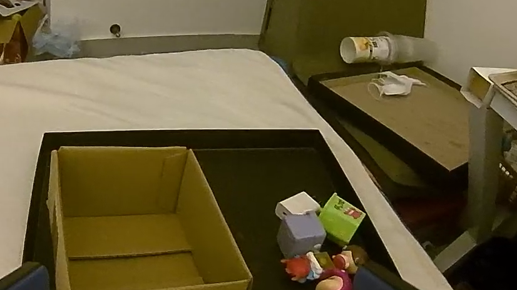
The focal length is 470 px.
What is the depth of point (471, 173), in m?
0.675
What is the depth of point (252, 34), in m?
2.049
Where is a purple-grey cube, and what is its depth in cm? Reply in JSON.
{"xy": [301, 233], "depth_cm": 52.2}
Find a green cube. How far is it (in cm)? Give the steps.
Pixel: (343, 217)
Edge pixels: (327, 238), (349, 203)
Size in pixels = √((349 - 327)² + (238 - 203)²) = 41 px
Physical size ≈ 5.1 cm
Distance from the camera = focal length × physical size / size in pixels = 470 × 5.1 / 41 = 58.5 cm
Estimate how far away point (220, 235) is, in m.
0.444
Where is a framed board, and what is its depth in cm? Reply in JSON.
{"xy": [404, 113], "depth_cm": 89.0}
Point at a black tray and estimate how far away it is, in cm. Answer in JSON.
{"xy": [260, 175], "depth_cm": 65.8}
